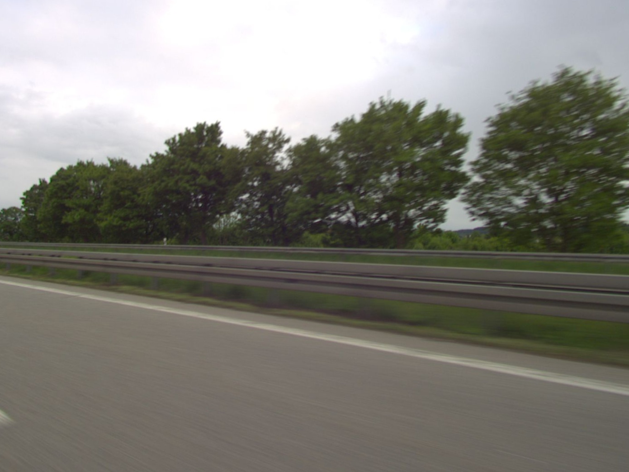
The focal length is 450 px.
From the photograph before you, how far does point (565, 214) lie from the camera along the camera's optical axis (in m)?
24.8

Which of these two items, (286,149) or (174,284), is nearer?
(174,284)

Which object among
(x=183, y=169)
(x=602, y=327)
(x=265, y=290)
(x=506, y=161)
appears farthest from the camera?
(x=183, y=169)

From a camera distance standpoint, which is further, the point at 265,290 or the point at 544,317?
the point at 265,290

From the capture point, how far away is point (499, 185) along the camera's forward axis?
26003 mm

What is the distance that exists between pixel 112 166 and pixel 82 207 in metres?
6.35

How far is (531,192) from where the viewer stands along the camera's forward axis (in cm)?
2470

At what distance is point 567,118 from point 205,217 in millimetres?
29380

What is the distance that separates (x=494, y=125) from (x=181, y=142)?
1003 inches

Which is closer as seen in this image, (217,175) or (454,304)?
(454,304)

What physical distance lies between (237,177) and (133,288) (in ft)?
88.9

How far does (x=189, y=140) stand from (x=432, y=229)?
72.8ft

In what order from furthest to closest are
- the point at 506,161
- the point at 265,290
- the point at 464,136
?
the point at 464,136
the point at 506,161
the point at 265,290

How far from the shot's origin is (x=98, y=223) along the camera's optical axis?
47.1m

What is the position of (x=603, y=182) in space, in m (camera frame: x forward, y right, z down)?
(25.09, 14.74, -2.71)

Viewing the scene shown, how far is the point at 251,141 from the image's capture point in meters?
38.2

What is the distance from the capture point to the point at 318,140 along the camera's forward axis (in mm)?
30133

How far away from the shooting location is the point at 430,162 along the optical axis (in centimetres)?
2736

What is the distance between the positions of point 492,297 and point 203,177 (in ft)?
109

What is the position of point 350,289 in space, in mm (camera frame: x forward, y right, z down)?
(7548, 569, 853)

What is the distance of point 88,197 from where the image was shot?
166 feet

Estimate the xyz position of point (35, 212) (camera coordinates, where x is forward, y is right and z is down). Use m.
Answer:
(59.50, -39.23, -3.27)

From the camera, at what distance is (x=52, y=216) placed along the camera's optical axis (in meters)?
56.0
